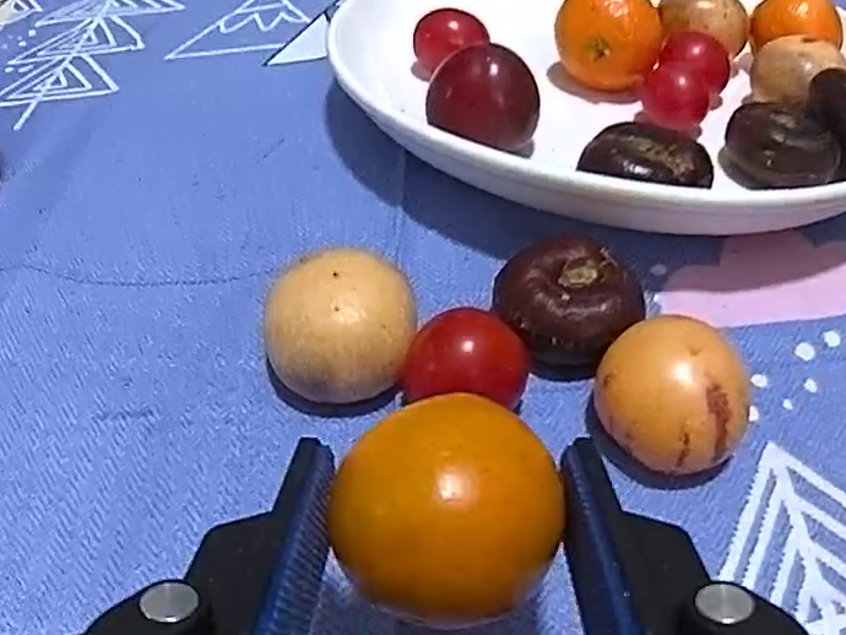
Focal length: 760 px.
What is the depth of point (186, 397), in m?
0.199
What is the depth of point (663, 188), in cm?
20.2
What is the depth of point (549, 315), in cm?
19.5
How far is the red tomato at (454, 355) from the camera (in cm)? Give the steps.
True size ≈ 3.0 cm
Edges: (407, 353), (531, 360)
Apparent size = √((531 − 407)² + (360 − 353)²) = 124 px
Distance from the camera = focal length × true size / apparent size = 760 × 3.0 / 124 = 18.4 cm
